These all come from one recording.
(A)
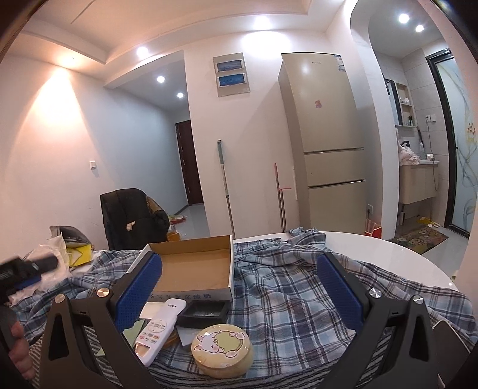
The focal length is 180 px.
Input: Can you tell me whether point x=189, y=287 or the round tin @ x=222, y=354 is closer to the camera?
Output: the round tin @ x=222, y=354
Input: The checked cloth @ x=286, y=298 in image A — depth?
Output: about 26.3 cm
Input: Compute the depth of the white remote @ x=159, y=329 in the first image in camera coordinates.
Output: about 19.4 cm
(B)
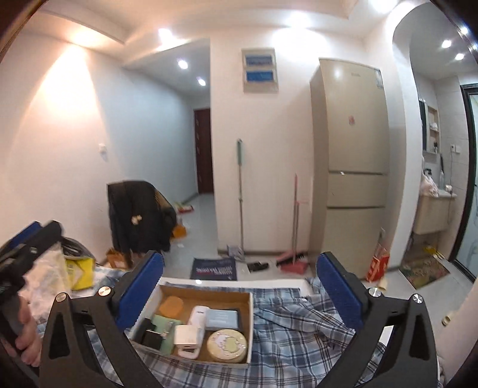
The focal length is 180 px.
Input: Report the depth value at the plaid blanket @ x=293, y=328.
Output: about 31.6 cm
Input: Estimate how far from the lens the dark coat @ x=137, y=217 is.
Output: about 138.3 cm
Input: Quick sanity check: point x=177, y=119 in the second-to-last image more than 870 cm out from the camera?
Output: nope
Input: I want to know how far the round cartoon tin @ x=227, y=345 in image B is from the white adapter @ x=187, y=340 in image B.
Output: about 7.9 cm
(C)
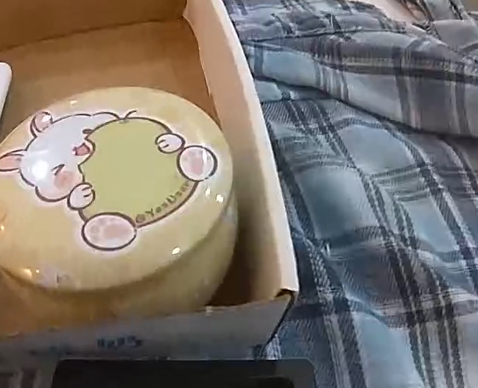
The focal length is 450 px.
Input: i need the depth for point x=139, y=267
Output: about 9.6 cm
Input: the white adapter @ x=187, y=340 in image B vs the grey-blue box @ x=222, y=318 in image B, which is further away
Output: the grey-blue box
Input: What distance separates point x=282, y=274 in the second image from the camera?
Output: about 155.2 cm
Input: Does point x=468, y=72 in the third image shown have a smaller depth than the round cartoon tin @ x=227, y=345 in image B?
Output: yep
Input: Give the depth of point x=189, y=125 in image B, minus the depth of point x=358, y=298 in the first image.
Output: 397.9 cm
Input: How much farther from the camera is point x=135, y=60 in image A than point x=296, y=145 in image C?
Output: 133.0 cm
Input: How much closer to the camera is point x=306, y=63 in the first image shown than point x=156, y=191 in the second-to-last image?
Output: 43.4 cm
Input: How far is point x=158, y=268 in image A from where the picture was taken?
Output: about 10.0 cm
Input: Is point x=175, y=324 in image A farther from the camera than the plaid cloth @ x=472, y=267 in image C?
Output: yep
